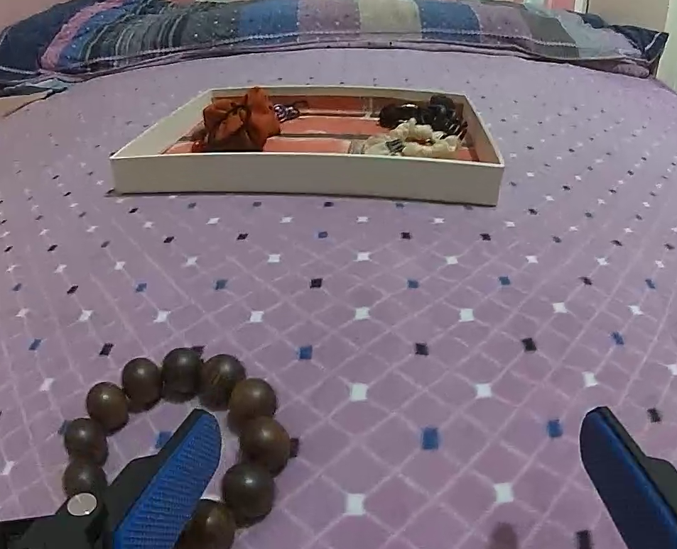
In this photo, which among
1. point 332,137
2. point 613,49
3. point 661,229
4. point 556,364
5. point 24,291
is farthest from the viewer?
point 613,49

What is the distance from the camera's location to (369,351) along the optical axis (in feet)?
0.65

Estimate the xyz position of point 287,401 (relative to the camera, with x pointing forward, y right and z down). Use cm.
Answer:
(17.7, -2.2, 5.3)

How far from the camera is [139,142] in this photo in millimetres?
388

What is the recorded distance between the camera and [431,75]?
735 mm

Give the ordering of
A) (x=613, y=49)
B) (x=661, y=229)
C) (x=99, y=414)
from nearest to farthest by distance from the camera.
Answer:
1. (x=99, y=414)
2. (x=661, y=229)
3. (x=613, y=49)

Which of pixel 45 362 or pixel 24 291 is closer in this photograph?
pixel 45 362

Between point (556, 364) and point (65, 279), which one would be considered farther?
point (65, 279)

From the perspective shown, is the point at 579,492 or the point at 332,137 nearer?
the point at 579,492

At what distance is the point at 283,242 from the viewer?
11.00 inches

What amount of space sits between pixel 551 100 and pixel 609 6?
3.963ft

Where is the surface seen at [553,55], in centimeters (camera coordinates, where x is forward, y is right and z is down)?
(105.8, 60.4, -65.4)

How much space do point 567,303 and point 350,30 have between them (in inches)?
41.89

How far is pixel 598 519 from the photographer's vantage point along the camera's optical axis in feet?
0.40

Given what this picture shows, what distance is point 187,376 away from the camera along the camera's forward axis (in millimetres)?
175

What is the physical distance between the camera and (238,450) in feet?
0.52

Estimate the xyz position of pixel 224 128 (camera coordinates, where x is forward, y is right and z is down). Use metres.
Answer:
(0.405, -0.114, -0.142)

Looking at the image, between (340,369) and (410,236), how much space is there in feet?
0.40

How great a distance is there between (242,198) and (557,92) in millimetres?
660

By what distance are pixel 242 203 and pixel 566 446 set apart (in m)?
0.27

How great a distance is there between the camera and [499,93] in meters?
0.64

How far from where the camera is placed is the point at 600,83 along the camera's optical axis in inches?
33.40

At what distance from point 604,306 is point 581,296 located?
0.051ft
